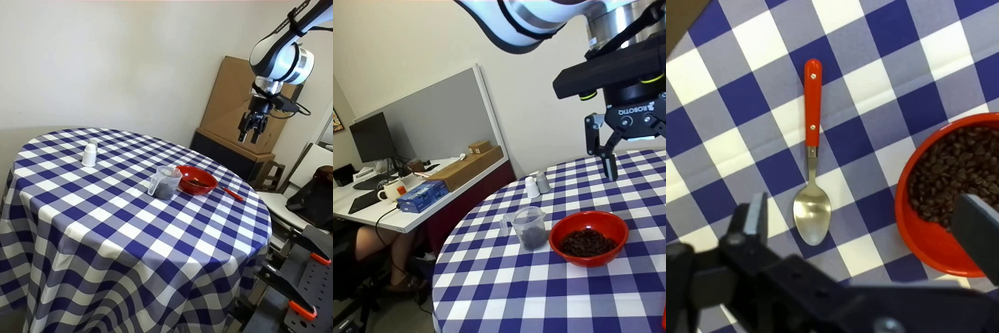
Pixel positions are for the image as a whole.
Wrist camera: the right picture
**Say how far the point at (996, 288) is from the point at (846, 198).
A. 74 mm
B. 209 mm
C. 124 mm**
B.

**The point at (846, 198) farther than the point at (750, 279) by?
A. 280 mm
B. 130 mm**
A.

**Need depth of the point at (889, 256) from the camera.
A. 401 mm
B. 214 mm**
A.

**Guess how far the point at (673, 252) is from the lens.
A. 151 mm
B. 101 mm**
B.

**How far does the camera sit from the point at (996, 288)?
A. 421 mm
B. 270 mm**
A.

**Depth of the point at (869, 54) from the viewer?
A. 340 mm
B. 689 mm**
A.

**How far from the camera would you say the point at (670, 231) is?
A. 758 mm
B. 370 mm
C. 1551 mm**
B.

